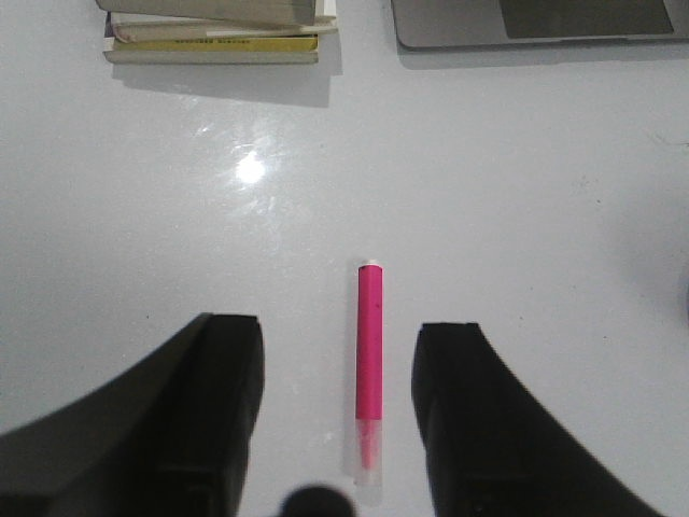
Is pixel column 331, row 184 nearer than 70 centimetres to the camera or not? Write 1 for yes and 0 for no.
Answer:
1
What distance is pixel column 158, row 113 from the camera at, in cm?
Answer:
Approximately 38.2 centimetres.
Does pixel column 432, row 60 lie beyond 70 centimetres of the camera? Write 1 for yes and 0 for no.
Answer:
0
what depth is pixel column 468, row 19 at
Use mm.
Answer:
Around 413 millimetres.
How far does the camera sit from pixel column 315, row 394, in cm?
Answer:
Somewhere near 32.1 centimetres.
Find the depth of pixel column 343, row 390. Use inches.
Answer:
12.7 inches, roughly.
